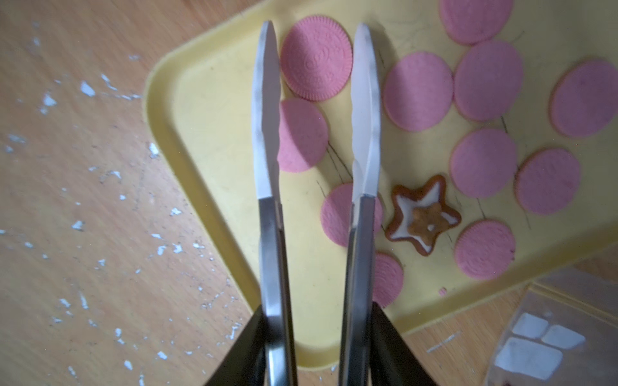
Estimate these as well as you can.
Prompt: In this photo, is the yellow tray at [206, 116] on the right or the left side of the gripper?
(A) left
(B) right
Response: (A)

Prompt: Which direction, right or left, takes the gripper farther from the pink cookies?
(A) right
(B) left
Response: (B)

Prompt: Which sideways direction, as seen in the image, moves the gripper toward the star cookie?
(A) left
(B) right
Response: (B)

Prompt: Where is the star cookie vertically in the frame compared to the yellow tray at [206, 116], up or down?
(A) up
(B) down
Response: (B)

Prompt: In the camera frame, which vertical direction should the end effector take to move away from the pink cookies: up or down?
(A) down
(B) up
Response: (A)

